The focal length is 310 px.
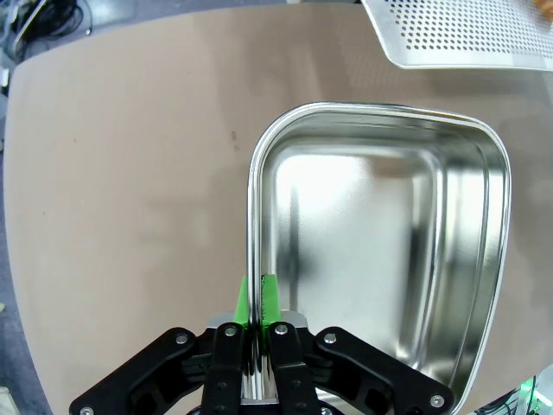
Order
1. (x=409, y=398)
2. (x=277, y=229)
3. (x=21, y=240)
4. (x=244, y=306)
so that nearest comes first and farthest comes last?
(x=409, y=398), (x=244, y=306), (x=277, y=229), (x=21, y=240)

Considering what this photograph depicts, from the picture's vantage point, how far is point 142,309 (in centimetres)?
31.3

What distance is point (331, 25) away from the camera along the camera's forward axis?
0.335 m

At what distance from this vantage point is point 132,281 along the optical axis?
1.028 ft

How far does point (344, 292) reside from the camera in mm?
180

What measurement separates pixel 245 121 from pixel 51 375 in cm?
41.3

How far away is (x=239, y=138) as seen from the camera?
32.5 cm

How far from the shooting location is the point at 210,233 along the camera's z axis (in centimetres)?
32.0

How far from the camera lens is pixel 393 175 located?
0.572 feet

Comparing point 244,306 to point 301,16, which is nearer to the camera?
point 244,306

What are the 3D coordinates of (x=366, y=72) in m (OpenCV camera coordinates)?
(0.107, -0.165, 0.336)

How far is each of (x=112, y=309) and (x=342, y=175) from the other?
11.48 inches

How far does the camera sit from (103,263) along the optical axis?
31.1cm

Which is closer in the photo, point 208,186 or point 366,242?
point 366,242

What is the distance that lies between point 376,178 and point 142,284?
26.5 centimetres

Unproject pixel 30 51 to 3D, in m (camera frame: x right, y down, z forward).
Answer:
(-1.308, -0.852, 1.139)

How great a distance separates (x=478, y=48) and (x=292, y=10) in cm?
22.2

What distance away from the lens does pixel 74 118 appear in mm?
311

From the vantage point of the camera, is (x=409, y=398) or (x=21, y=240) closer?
(x=409, y=398)

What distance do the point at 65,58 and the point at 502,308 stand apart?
678 mm

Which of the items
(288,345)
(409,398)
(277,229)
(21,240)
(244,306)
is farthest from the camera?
(21,240)

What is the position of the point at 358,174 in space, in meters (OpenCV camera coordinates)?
(0.046, -0.021, 0.173)

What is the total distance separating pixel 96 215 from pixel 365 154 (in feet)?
0.951
